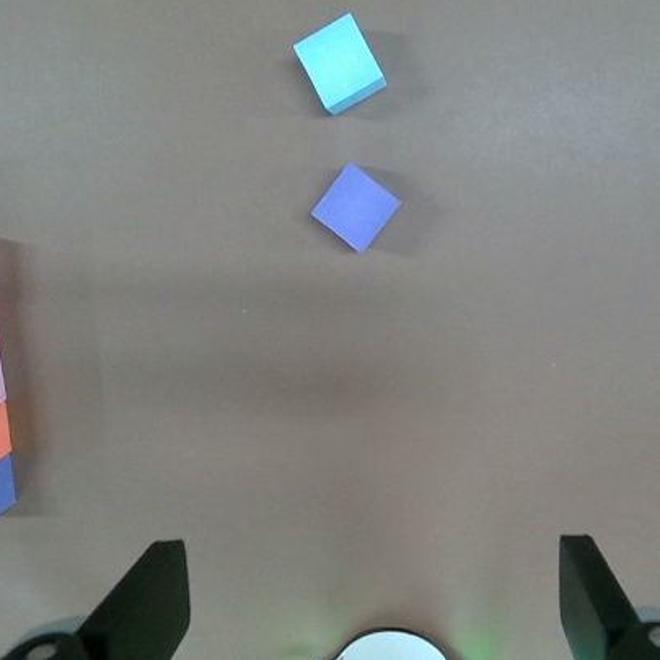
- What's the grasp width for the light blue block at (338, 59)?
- around 57 millimeters
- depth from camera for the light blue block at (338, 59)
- around 555 millimeters
